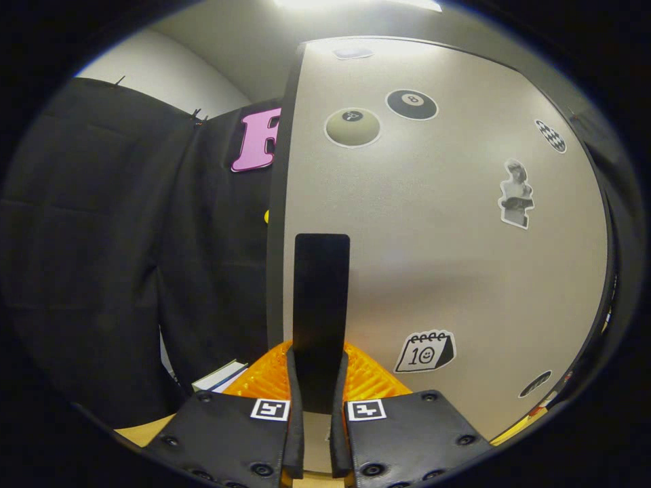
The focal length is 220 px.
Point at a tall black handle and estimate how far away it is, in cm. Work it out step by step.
Position in the image: (321, 312)
Endpoints: (292, 322), (345, 324)
Span in pixels = √((345 − 292)² + (324 − 322)²) = 53 px
Real span ≈ 3.0 cm
Depth = focal length × real span ÷ span in pixels = 220 × 3.0 ÷ 53 = 12.5 cm
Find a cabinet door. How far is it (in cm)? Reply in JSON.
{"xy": [458, 272], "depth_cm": 12.9}
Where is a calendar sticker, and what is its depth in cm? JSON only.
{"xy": [425, 350], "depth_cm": 13.3}
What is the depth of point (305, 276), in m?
0.119
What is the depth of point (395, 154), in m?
0.138
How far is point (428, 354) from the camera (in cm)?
13.2
